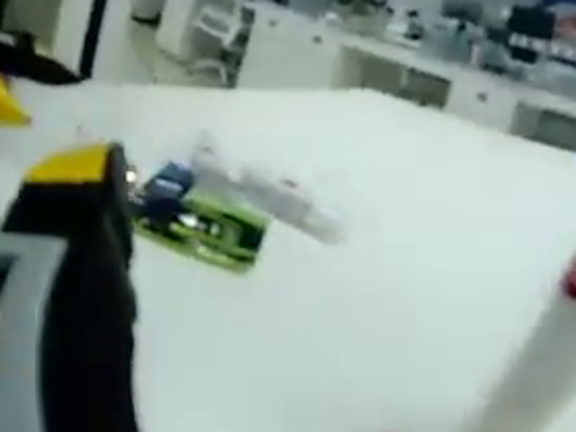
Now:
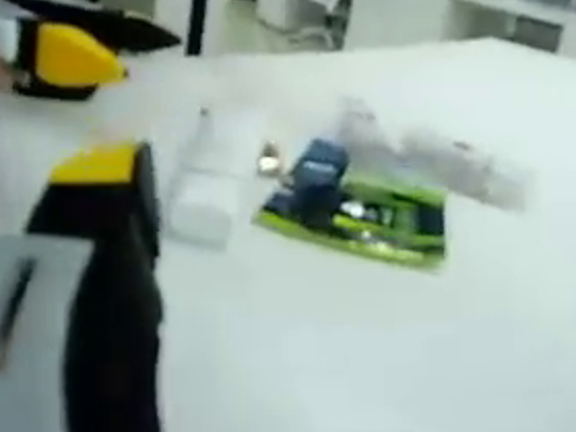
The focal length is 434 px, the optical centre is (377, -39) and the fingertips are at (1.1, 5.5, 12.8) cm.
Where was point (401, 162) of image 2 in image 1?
[236, 189]
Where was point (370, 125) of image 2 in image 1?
[211, 156]
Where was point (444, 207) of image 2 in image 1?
[266, 230]
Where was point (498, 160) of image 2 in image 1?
[320, 198]
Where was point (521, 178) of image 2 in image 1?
[339, 216]
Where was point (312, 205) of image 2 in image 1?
[156, 213]
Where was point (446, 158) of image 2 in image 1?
[275, 191]
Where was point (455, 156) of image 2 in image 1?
[282, 190]
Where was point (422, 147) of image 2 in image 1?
[255, 180]
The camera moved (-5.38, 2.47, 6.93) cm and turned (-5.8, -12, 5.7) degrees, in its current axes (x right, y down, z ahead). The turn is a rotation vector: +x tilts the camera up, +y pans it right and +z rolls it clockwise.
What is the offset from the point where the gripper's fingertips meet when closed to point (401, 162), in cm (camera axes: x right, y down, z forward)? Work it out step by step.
In image 1: (236, 189)
Lens distortion: too large to triangulate
Depth: about 32.1 cm
Right of the camera: about 1.9 cm
Down from the camera: about 16.1 cm
From the fingertips = (right, down, depth) - fingertips = (1.9, 16.1, 32.1) - (1.1, 5.5, 12.8) = (0.8, 10.6, 19.3) cm
If I closed now, would that point be between the fingertips? no
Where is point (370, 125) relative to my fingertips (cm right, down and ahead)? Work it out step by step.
In image 1: (211, 156)
Lens distortion: too large to triangulate
Depth: about 34.8 cm
Right of the camera: about -0.6 cm
Down from the camera: about 13.8 cm
From the fingertips = (right, down, depth) - fingertips = (-0.6, 13.8, 34.8) - (1.1, 5.5, 12.8) = (-1.7, 8.3, 22.0) cm
If I closed now, would that point be between the fingertips? no
